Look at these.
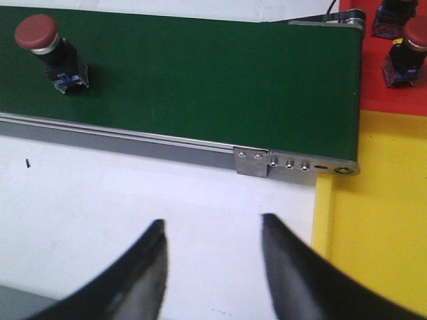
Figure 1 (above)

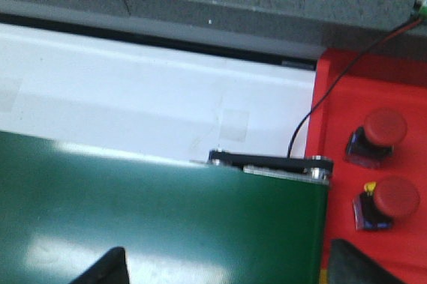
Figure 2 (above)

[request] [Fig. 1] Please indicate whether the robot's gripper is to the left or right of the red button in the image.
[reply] left
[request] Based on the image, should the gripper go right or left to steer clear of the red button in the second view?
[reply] left
